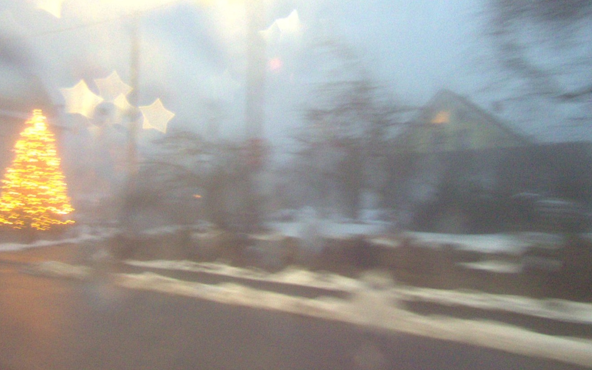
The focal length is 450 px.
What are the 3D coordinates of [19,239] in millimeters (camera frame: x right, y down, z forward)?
(-11567, 2234, 18804)

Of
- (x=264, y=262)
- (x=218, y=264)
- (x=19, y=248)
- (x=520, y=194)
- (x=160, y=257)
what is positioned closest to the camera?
(x=264, y=262)

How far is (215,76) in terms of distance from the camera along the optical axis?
1.80m

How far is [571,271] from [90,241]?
17.1m

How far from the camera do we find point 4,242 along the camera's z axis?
19582 mm

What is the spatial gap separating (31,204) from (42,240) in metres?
1.93

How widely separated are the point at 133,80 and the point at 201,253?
29.4ft

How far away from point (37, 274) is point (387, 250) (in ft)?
25.1

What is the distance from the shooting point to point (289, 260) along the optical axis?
8.85 meters

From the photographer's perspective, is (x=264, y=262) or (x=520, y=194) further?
(x=520, y=194)

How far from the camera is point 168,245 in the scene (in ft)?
37.4

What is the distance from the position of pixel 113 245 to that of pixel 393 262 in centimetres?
788

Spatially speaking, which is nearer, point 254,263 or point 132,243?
point 254,263

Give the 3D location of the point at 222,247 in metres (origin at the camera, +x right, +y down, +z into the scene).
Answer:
(-1.70, 1.42, 10.38)

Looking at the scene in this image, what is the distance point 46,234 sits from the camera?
1743 centimetres

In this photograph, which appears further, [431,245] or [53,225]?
[53,225]

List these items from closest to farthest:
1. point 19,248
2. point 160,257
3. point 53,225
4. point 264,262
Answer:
point 264,262, point 160,257, point 19,248, point 53,225

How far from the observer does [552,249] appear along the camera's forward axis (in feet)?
20.4

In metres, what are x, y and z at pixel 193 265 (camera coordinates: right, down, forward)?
(-2.42, 1.84, 10.49)

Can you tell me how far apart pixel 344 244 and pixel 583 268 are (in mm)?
3775

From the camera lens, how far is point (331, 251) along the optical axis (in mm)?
8337

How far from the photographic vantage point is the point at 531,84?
975 centimetres

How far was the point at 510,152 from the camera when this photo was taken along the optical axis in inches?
535
